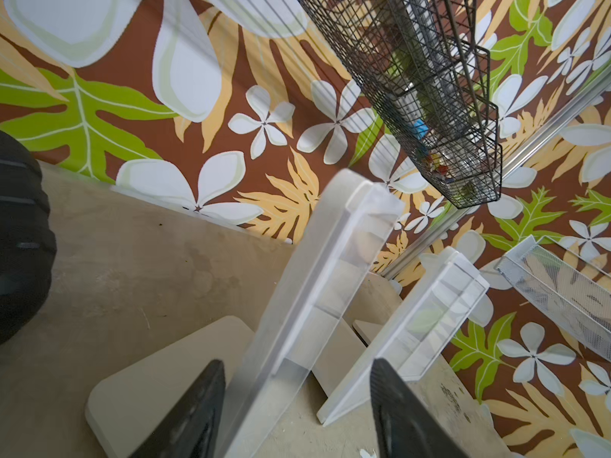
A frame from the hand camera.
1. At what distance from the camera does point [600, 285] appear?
roughly 615 millimetres
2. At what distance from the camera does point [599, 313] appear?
roughly 606 millimetres
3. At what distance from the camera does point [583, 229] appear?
roughly 657 millimetres
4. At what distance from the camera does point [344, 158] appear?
roughly 488 millimetres
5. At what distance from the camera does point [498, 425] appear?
roughly 677 millimetres
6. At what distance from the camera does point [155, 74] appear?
roughly 280 millimetres
